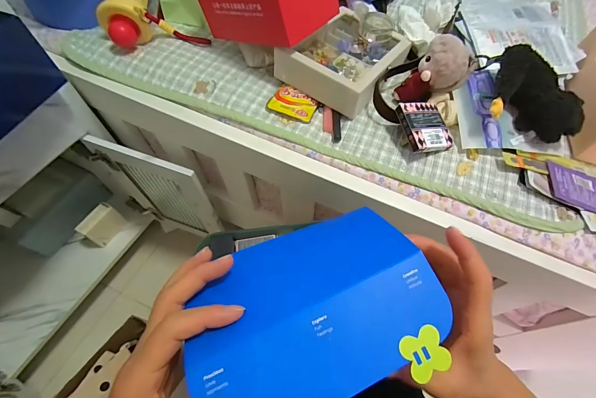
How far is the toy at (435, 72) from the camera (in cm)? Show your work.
Edge pixels: (452, 34), (401, 102)
Physical size: about 13.0 cm
Size in pixels = sqrt((452 - 401)^2 + (102 - 34)^2) = 85 px
Focal length: about 310 px
Distance from the camera = focal length * physical size / size in pixels = 310 * 13.0 / 85 = 47.4 cm
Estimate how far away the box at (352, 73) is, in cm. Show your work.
Edge pixels: (274, 48), (370, 101)
Physical size: about 18.2 cm
Size in pixels = sqrt((370 - 274)^2 + (101 - 48)^2) = 110 px
Distance from the camera = focal length * physical size / size in pixels = 310 * 18.2 / 110 = 51.3 cm
